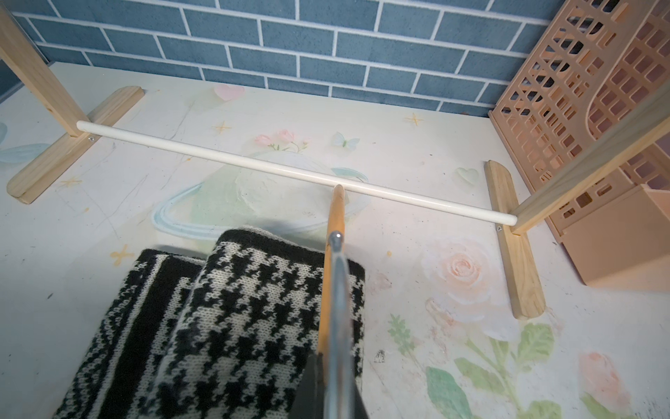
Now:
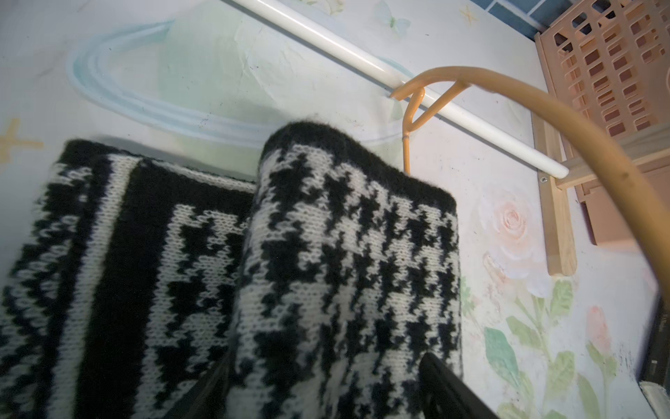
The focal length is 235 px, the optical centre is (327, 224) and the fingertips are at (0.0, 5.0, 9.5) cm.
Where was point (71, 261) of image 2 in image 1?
[129, 307]
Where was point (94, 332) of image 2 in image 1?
[126, 341]
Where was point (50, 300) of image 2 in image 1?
[117, 326]
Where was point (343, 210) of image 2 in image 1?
[244, 272]
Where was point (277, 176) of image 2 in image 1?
[210, 257]
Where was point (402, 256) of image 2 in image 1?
[297, 301]
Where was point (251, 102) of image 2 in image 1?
[240, 214]
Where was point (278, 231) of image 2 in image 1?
[201, 283]
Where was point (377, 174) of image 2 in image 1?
[277, 251]
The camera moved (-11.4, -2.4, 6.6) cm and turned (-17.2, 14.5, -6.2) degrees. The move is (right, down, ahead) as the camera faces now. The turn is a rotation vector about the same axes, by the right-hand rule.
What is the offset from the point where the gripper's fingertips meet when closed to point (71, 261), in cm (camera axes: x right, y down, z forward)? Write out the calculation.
Same point in image 1: (129, 307)
Lens distortion: small
Corrected for the turn = (129, 307) rotated by (17.2, -14.5, 6.2) degrees = (7, 216)
Shift in x = 7 − 71 = -64 px
Pixels from centre = 7 − 327 = -320 px
Depth = (focal length × move right − pixels from centre × move ahead) ÷ shift = (235 × (-11.4) − (-320) × 6.6) ÷ (-64) = (-2679 − (-2112)) ÷ (-64) = -567 ÷ (-64) = 8.9 cm
Right of the camera = (x − centre x) × depth ÷ focal length = (71 − 327) × 8.9 ÷ 235 = -9.7 cm
Down from the camera = (y − centre y) × depth ÷ focal length = (261 − 224) × 8.9 ÷ 235 = 1.4 cm
From the fingertips = (right, down, depth) − fingertips = (-9.7, 1.4, 8.9) − (0.0, 5.0, 9.5) = (-9.7, -3.6, -0.6) cm
If I closed now, would that point be between the fingertips? no
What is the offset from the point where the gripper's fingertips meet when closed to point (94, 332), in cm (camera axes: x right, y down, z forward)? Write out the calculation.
Same point in image 1: (126, 341)
Lens distortion: small, but non-square pixels can throw off triangulation
Depth by eye ≈ 9.3 cm
Right of the camera ≈ -9.3 cm
Down from the camera ≈ 4.0 cm
From the fingertips = (right, down, depth) − fingertips = (-9.3, 4.0, 9.3) − (0.0, 5.0, 9.5) = (-9.3, -1.0, -0.2) cm
If I closed now, would that point be between the fingertips? no
